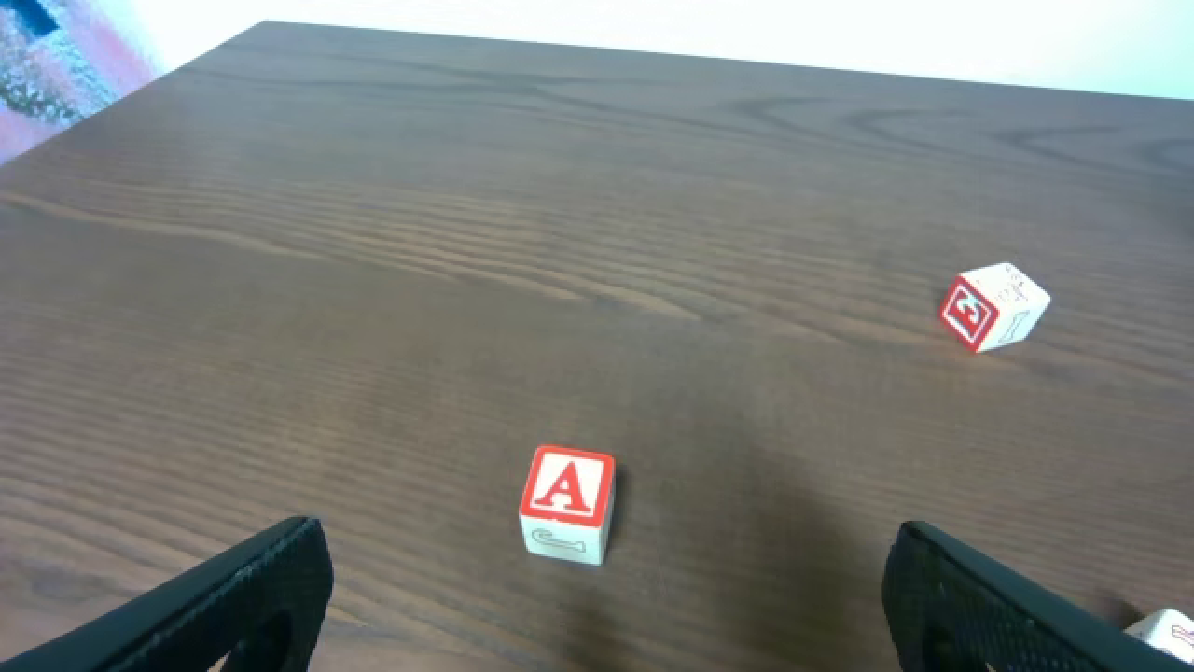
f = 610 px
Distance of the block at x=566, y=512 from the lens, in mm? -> Approximately 212 millimetres.
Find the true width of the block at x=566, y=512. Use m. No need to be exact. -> 0.03 metres wide.
